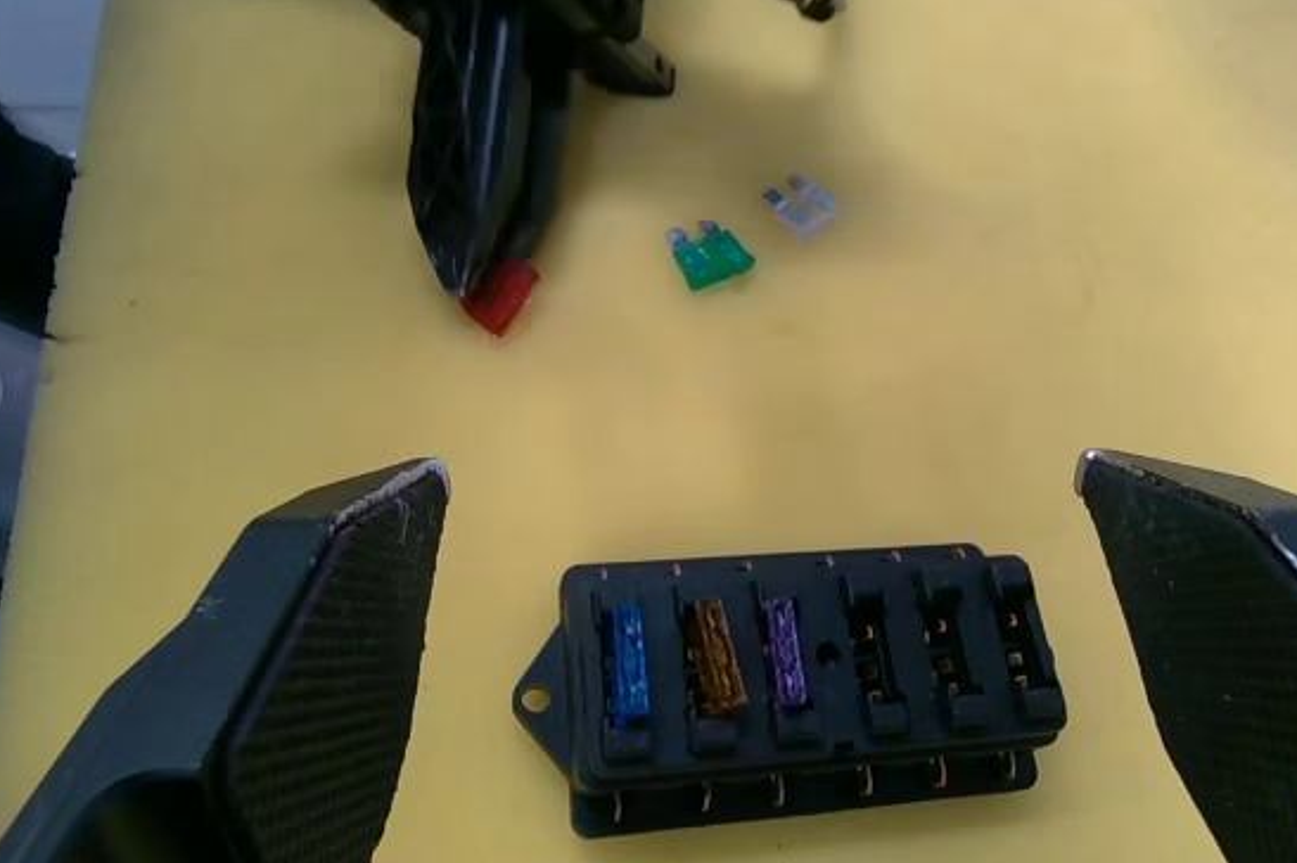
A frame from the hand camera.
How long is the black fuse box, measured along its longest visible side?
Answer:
10.3 cm
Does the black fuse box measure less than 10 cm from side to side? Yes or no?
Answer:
Yes
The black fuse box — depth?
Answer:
16.6 cm
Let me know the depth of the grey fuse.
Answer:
25.7 cm
